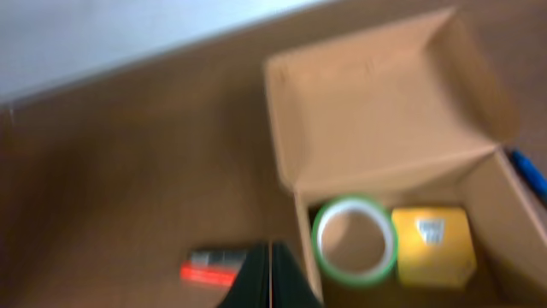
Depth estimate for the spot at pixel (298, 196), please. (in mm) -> Roughly 275 mm from the viewpoint.
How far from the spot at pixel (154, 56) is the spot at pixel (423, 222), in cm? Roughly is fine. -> I get 55 cm.
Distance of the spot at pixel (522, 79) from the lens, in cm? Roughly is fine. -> Maybe 37 cm.
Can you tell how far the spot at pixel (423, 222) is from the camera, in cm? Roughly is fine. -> It's roughly 31 cm from the lens.
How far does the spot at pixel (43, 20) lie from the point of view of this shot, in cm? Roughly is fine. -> The spot at pixel (43, 20) sits about 46 cm away.
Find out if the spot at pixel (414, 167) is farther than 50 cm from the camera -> No
